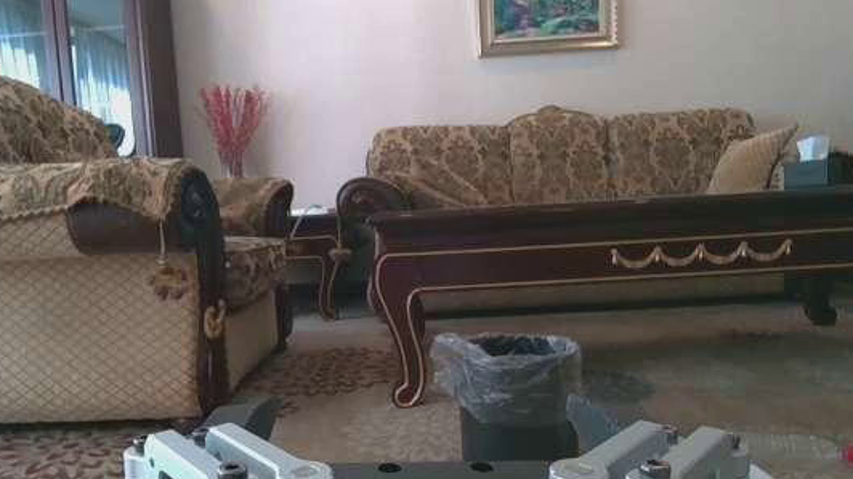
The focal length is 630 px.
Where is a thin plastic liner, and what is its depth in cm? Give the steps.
Location: (509, 378)
Opposite edges: (434, 379), (582, 382)
Apparent span = sqrt((582 - 434)^2 + (382 - 379)^2) = 148 px
Real span ≈ 26.7 cm
Depth = focal length * real span / apparent span = 630 * 26.7 / 148 = 113.7 cm
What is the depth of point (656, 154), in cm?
325.7
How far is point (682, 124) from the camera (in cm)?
327.8
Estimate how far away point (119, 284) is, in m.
1.464
